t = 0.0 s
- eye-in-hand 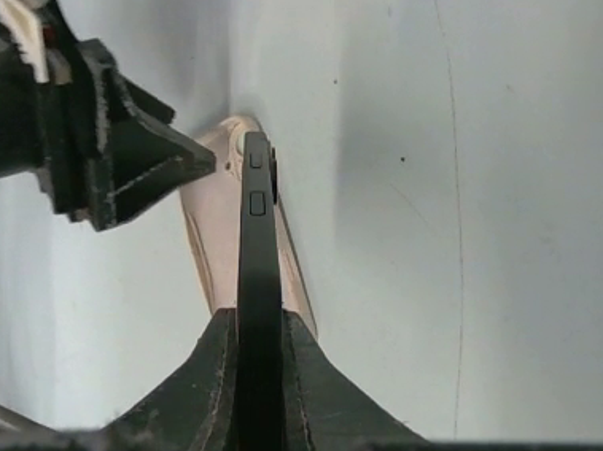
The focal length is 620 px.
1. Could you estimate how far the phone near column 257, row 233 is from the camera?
14.5 centimeters
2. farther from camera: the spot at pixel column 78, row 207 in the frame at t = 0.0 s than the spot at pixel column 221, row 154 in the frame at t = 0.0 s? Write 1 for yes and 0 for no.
0
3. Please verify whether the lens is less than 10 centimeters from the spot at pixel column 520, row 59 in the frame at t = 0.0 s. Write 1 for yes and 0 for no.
0
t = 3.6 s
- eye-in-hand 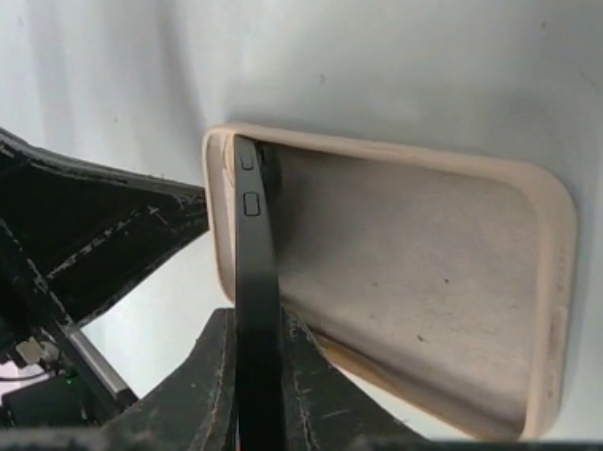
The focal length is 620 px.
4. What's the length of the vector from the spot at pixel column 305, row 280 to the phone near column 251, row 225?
8.8 centimeters
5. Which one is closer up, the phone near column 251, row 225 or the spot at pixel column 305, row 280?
the phone near column 251, row 225
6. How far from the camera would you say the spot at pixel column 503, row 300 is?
16.5 centimeters
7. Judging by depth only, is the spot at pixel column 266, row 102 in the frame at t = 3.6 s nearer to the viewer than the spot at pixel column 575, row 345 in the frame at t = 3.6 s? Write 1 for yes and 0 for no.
0
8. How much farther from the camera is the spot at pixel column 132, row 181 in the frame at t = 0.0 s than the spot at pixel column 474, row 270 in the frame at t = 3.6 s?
16.9 centimeters
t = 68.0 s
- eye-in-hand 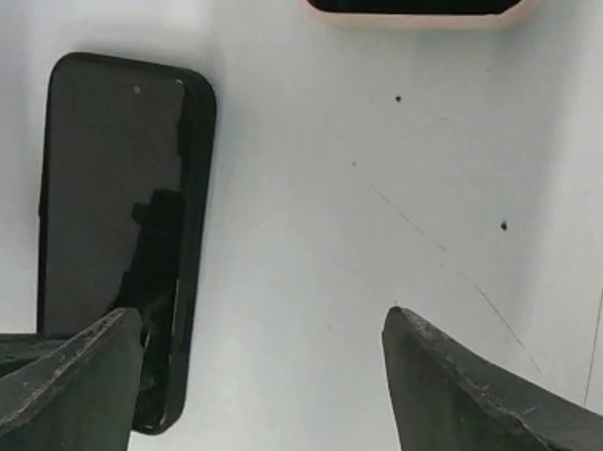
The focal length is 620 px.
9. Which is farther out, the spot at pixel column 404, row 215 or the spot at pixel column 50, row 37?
the spot at pixel column 50, row 37
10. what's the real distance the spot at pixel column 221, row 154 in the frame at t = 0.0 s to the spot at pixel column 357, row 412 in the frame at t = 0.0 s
33.0 centimeters
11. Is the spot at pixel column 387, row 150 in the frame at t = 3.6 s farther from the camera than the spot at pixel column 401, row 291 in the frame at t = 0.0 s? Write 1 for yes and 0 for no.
0
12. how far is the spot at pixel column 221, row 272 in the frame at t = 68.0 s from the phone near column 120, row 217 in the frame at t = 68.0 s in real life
4.8 centimeters
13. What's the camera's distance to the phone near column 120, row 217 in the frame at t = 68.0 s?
25.3 centimeters
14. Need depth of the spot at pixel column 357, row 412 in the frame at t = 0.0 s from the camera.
8.5 centimeters
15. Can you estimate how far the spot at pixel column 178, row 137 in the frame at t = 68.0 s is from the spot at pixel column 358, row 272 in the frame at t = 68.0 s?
8.5 centimeters
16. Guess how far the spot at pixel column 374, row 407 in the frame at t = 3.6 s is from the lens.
8.8 centimeters
